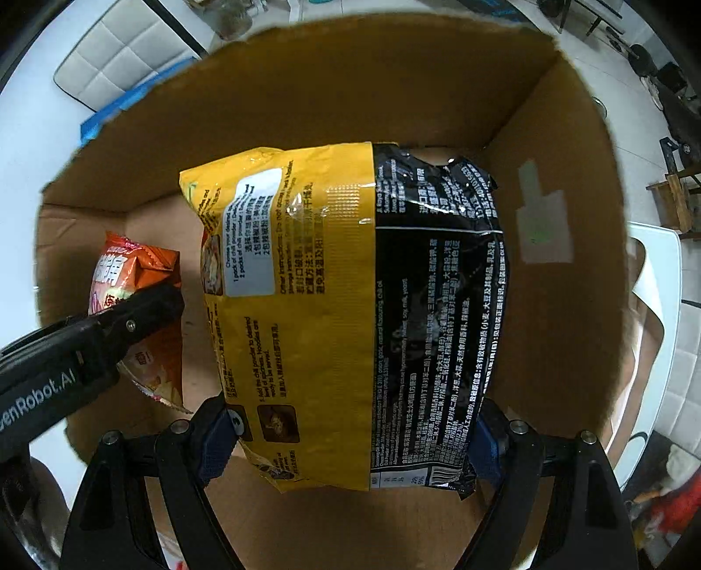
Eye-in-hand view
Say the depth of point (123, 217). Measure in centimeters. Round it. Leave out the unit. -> 21
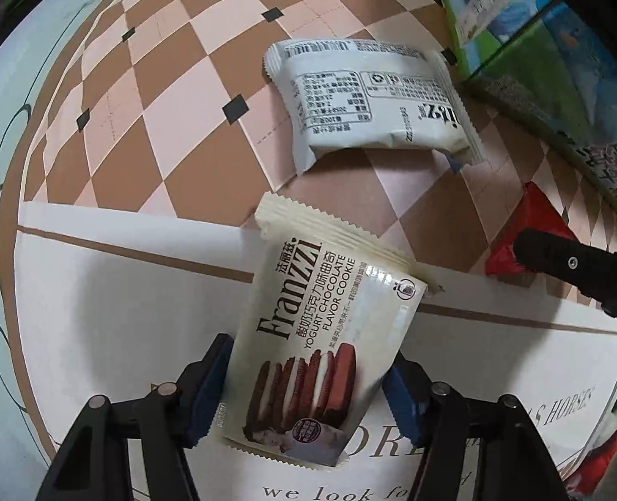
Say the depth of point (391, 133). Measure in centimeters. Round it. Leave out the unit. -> 10
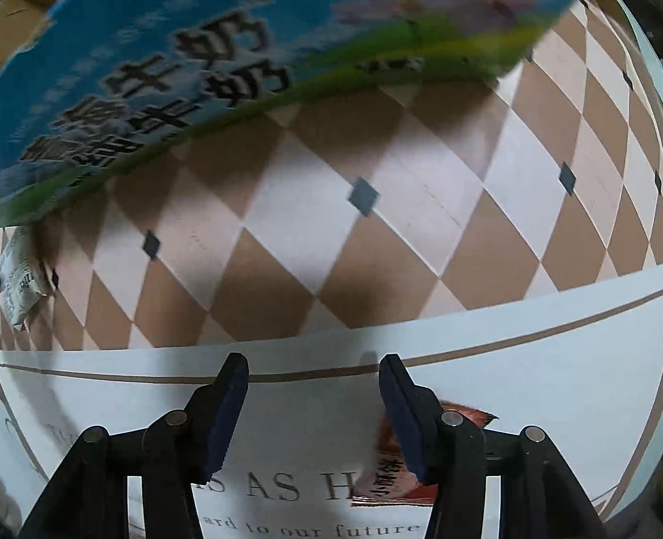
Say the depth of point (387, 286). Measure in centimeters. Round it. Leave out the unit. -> 11
